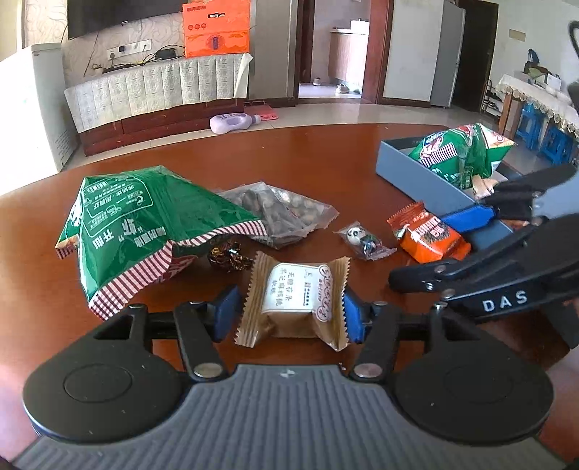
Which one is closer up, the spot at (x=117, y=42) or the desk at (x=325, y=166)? Should be the desk at (x=325, y=166).
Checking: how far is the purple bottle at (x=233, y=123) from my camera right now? Somewhere near 160.3 cm.
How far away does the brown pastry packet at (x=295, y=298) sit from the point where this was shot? I'd say 13.9 cm.
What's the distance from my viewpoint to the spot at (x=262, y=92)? 205.4 cm or so.
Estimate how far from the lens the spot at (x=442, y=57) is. Somewhere near 250.4 cm.
